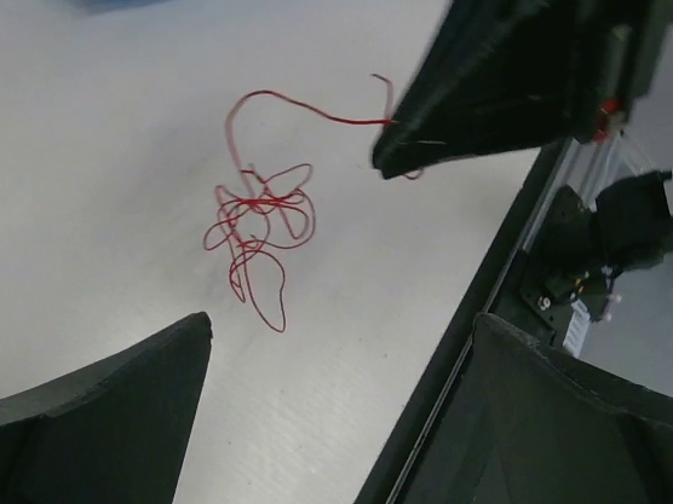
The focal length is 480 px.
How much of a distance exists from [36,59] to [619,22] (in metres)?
0.374

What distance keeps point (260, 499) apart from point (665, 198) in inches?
17.34

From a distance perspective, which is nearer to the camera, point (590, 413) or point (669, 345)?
point (590, 413)

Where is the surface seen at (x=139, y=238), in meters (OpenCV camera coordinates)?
(-0.144, -0.010, 0.350)

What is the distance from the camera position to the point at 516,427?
0.111 meters

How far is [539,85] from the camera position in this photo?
0.598ft

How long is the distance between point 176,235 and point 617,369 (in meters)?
0.530

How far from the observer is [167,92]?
39.4cm

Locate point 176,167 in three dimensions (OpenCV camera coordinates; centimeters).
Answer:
(-12.7, -6.7, 38.0)

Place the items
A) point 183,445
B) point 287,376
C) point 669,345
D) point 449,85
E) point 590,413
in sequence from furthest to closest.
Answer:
point 669,345
point 287,376
point 449,85
point 183,445
point 590,413

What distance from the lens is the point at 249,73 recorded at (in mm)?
439

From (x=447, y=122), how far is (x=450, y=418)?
1.052 ft

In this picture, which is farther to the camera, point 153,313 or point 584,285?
point 584,285

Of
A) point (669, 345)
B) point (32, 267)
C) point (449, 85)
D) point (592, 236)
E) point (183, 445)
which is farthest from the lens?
point (669, 345)

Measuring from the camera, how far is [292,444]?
1.175ft

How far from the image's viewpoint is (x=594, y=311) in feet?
1.878

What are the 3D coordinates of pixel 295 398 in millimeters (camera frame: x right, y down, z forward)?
(-32, 115, 370)

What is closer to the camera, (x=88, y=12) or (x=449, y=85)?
(x=449, y=85)

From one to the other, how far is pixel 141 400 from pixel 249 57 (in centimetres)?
40.5

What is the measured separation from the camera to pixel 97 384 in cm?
8.9

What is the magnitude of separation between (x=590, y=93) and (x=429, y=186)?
0.331m

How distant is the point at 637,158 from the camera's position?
734mm

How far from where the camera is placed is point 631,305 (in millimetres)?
616
